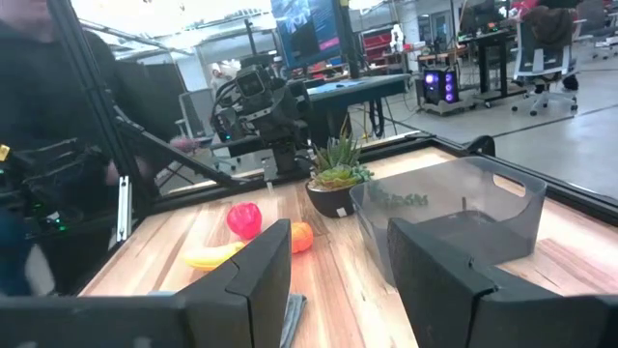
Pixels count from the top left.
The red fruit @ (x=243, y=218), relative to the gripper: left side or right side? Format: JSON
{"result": "left"}

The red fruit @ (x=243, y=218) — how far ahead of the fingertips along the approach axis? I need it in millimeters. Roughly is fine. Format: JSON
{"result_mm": 353}

